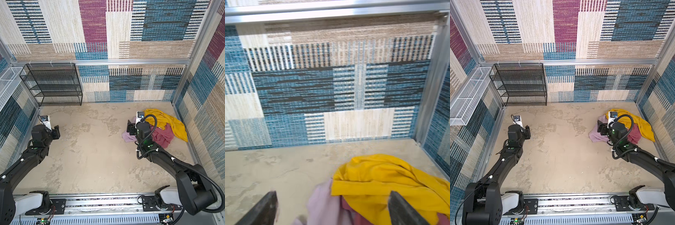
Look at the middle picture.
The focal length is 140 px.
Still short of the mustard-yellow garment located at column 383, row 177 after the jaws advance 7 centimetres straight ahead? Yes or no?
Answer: yes
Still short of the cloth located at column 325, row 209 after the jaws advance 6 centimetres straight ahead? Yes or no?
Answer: yes
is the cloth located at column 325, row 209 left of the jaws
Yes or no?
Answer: yes
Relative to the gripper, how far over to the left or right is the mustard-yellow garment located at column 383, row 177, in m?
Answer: right: 0.101 metres
